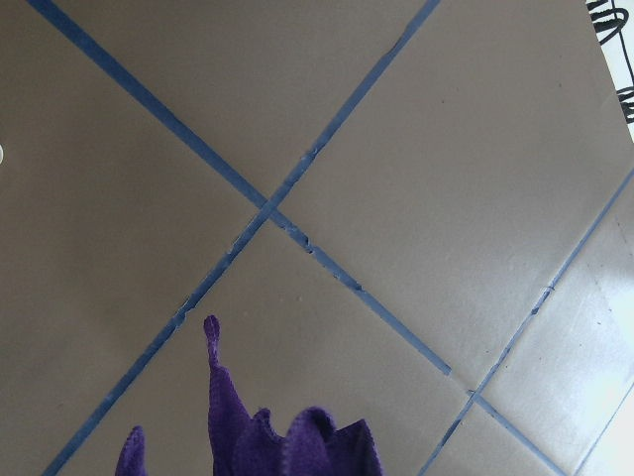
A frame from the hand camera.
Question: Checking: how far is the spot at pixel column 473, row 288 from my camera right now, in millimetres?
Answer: Roughly 528 millimetres.

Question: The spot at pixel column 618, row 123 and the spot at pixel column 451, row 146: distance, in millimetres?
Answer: Roughly 300 millimetres.

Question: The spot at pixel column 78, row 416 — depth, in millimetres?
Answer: Roughly 335 millimetres.

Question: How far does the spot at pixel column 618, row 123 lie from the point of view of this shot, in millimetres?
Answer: Roughly 594 millimetres.

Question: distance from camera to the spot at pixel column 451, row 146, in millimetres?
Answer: Roughly 453 millimetres.

